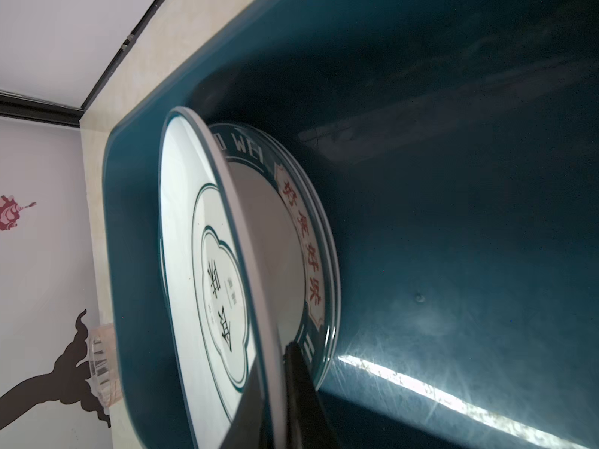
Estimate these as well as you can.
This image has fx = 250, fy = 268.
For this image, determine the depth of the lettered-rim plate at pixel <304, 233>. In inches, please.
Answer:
5.1 in
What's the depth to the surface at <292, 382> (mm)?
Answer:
74 mm
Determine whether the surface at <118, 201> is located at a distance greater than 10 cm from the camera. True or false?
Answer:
true
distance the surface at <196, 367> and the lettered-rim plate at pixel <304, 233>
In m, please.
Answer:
0.146 m
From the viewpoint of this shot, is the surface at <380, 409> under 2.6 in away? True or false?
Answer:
false
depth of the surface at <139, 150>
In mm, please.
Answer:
207 mm
